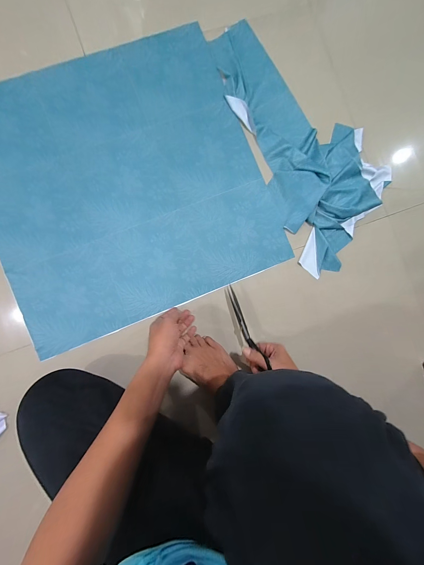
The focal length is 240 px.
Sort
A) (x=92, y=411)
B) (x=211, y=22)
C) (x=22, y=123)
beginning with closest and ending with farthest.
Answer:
(x=92, y=411) → (x=22, y=123) → (x=211, y=22)

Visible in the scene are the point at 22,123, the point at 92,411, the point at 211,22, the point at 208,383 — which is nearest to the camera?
the point at 92,411

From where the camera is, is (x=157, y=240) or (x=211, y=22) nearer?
(x=157, y=240)

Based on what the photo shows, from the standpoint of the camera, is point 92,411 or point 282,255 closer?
point 92,411

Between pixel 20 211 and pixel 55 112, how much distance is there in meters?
0.25

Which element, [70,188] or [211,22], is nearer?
[70,188]

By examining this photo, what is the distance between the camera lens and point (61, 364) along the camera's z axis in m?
0.55

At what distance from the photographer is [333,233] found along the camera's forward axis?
0.61 metres

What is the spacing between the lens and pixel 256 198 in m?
0.60

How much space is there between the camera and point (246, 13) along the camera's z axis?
64.78 inches

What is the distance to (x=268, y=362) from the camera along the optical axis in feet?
1.56

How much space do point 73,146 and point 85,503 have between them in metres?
0.67

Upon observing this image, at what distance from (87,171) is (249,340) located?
0.55m

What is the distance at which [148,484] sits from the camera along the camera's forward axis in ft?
1.42

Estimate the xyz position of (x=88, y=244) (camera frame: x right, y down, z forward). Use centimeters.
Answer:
(-29.4, -9.1, 56.5)

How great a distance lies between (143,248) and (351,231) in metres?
0.53

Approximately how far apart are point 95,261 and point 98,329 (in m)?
0.16

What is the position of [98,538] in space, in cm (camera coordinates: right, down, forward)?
(-12.9, 29.1, 27.1)

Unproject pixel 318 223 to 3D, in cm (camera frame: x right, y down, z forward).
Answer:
(26.4, -14.6, 59.4)

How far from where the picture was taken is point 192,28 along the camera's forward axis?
589mm

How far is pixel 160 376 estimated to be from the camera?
38.2cm

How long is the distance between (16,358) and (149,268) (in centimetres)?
35.8

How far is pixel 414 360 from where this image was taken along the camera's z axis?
63.7 centimetres
